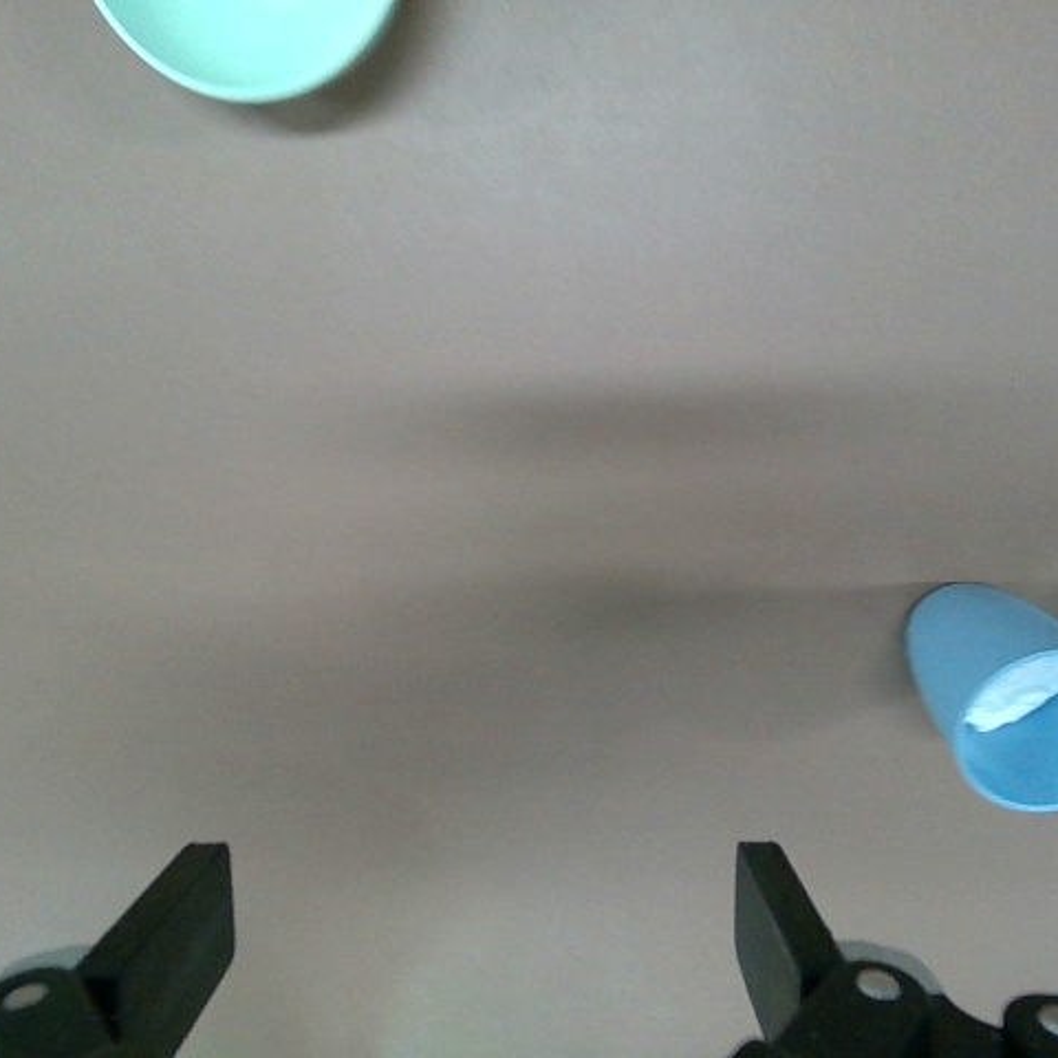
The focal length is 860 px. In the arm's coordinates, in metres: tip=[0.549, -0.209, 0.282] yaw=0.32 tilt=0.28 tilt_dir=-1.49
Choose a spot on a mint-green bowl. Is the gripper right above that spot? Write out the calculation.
Mint-green bowl: pixel (232, 49)
Going straight down, the gripper lands at: (557, 461)
Offset right in the image ≈ -0.136 m
Offset up in the image ≈ 0.187 m
Image right, in the arm's axes = (cos(yaw), sin(yaw)) = (cos(0.32), sin(0.32)) = (0.949, 0.315)
Image up, in the arm's axes = (-sin(yaw), cos(yaw)) = (-0.315, 0.949)
Move = offset right × image right + offset up × image up = -0.136 × (0.949, 0.315) + 0.187 × (-0.315, 0.949) = (-0.188, 0.135) m
New position = tip + move = (0.549, -0.209) + (-0.188, 0.135) = (0.361, -0.074) m
Distance to move = √((-0.188)² + 0.135²) = 0.231 m
Lined up (within 0.02 m)? 0.231 ≥ 0.02, so no
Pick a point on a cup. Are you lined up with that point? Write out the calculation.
Cup: pixel (1045, 721)
Going straight down, the gripper lands at: (557, 461)
Offset right in the image ≈ 0.231 m
Offset up in the image ≈ -0.108 m
Image right, in the arm's axes = (cos(yaw), sin(yaw)) = (cos(0.32), sin(0.32)) = (0.949, 0.315)
Image up, in the arm's axes = (-sin(yaw), cos(yaw)) = (-0.315, 0.949)
Move = offset right × image right + offset up × image up = 0.231 × (0.949, 0.315) + (-0.108) × (-0.315, 0.949) = (0.253, -0.030) m
New position = tip + move = (0.549, -0.209) + (0.253, -0.030) = (0.802, -0.239) m
Distance to move = √(0.253² + (-0.030)²) = 0.255 m
Lined up (within 0.02 m)? 0.255 ≥ 0.02, so no
